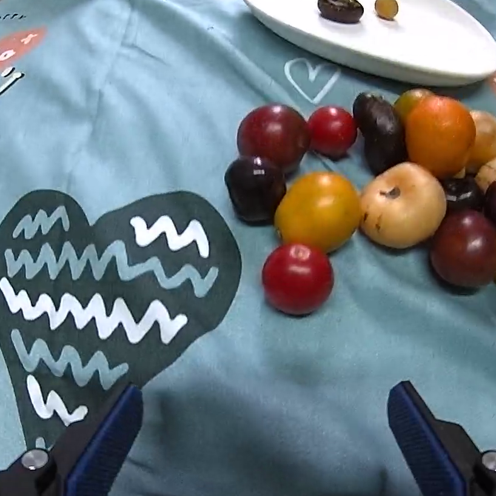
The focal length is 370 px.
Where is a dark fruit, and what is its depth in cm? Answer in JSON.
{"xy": [255, 183], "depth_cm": 17.2}
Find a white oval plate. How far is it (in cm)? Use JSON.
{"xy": [433, 43], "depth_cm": 28.5}
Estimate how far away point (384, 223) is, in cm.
17.0
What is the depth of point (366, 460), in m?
0.143
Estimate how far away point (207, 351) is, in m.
0.153
